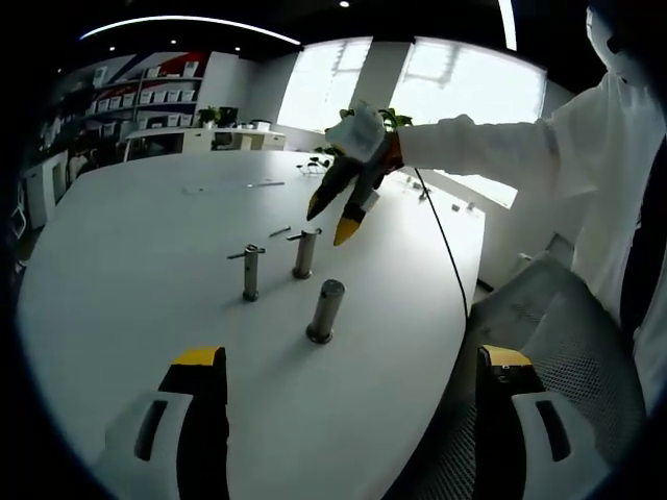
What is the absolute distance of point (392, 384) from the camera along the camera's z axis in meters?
0.178

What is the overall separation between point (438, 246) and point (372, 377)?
42.0 cm

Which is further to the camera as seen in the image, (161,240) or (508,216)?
(508,216)

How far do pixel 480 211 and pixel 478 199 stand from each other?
551 mm

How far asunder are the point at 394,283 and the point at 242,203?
1.114 feet

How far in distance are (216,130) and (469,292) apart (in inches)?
128.07

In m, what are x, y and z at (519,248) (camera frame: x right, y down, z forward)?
(1.787, -0.062, 1.793)

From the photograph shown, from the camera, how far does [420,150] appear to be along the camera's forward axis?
0.907ft

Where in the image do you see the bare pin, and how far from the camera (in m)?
(325, 309), 0.181 m

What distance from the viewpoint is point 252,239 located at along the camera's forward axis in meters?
0.319

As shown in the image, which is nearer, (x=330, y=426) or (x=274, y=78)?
(x=330, y=426)

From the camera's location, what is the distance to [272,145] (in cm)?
277.0

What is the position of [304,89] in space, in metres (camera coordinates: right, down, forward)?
(-0.744, -2.848, 2.967)

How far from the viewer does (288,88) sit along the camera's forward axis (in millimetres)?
3162

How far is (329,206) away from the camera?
1.756 feet

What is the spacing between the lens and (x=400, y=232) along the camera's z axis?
52.0cm

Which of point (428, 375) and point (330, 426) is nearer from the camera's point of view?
point (330, 426)

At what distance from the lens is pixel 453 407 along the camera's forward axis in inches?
6.72
